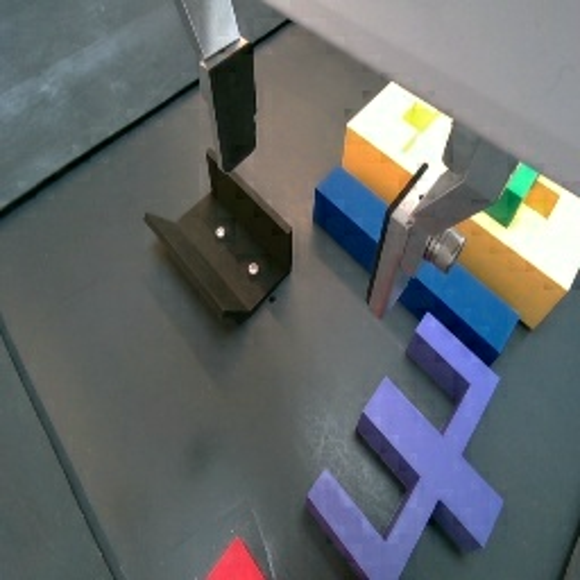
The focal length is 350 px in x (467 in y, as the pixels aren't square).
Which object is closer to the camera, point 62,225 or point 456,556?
point 456,556

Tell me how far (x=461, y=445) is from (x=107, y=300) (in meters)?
0.324

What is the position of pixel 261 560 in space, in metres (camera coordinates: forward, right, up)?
(0.246, -0.015, -0.143)

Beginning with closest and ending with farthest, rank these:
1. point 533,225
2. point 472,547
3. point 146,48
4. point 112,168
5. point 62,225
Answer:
point 472,547 → point 533,225 → point 62,225 → point 112,168 → point 146,48

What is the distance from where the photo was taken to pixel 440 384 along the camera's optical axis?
0.999ft

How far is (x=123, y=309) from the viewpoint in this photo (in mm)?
341

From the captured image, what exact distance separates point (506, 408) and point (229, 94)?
29.4 cm

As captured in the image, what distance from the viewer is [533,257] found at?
0.300m

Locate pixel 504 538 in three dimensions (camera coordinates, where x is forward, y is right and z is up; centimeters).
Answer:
(25.8, 16.3, -13.8)

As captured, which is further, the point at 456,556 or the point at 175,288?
the point at 175,288

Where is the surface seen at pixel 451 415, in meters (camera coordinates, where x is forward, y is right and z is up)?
(0.276, 0.132, -0.074)

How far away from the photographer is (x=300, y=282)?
0.354 m

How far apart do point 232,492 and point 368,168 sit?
27.6 centimetres

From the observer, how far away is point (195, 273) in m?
0.313

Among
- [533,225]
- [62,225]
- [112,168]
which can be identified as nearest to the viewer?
[533,225]

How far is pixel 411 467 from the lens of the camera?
0.827 ft

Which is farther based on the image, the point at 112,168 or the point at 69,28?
the point at 69,28

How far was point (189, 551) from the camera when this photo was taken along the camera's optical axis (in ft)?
0.835

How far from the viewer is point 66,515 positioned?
0.251 metres

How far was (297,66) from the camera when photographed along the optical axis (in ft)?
1.676

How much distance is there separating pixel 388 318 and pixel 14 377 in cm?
33.3

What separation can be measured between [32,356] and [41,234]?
0.114 m

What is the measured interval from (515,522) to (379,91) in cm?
40.7
